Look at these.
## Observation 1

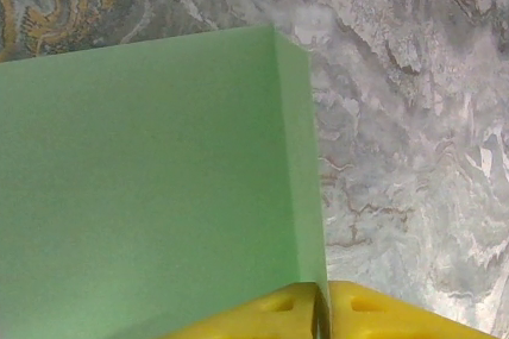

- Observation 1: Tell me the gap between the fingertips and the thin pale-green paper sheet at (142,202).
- 5.5 centimetres.
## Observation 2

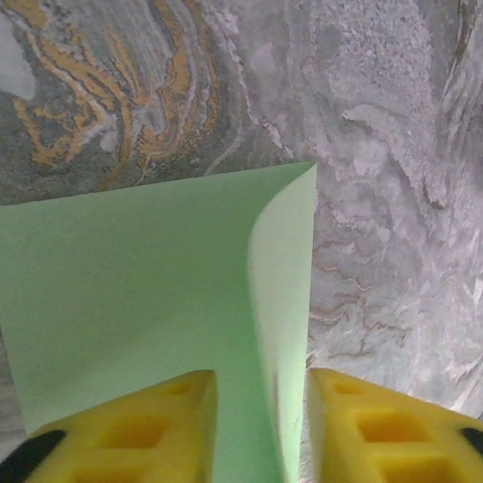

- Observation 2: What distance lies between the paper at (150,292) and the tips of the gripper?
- 3.6 centimetres.
